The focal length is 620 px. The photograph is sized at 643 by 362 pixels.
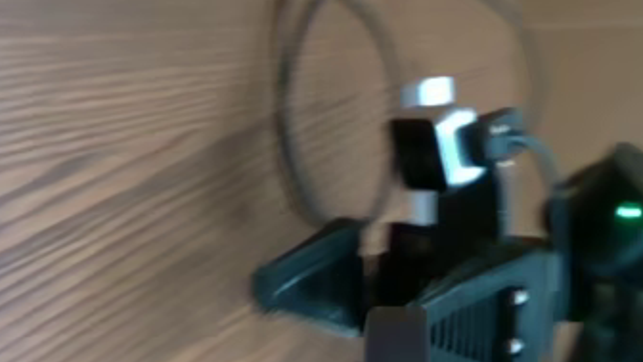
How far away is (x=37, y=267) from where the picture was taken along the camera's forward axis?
0.968 feet

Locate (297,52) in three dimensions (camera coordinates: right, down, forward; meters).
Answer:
(-0.016, -0.092, 0.454)

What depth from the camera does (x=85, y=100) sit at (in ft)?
1.025

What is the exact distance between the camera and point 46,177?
0.978ft

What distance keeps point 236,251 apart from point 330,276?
0.090 m

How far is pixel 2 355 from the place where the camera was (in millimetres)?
283

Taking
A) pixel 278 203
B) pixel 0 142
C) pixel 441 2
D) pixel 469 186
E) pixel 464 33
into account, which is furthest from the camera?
pixel 464 33

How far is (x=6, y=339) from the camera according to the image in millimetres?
285

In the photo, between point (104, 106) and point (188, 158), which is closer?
point (104, 106)

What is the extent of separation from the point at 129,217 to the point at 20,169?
6.3 centimetres

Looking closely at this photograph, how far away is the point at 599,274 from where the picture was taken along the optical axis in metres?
0.329

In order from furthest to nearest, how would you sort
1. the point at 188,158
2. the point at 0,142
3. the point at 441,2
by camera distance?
the point at 441,2, the point at 188,158, the point at 0,142

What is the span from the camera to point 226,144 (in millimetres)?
396

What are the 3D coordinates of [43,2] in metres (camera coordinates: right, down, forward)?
(-0.122, -0.079, 0.293)

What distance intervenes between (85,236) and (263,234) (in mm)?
137

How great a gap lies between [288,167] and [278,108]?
4.2 centimetres

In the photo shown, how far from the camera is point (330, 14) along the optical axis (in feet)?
1.594

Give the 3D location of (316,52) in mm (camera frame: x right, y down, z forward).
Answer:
(-2, -96, 473)

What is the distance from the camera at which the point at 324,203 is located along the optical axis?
492mm

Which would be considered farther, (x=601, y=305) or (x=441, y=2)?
(x=441, y=2)

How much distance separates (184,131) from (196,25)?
61 millimetres

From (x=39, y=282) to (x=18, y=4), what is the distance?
121 mm

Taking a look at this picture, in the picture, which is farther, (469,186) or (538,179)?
(538,179)
